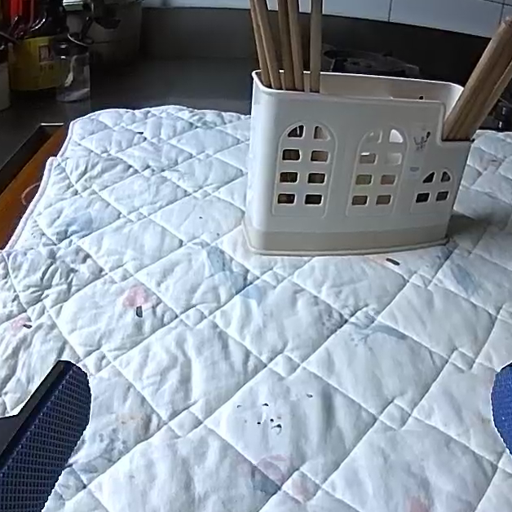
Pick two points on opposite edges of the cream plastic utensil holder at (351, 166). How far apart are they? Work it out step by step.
Actual span ≈ 15.6 cm
Edges: (353, 252), (363, 75)
Apparent span = √((363 − 353)² + (252 − 75)²) = 177 px
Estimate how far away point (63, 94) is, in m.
0.814
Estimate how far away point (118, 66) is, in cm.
101.2
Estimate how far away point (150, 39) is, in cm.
113.3
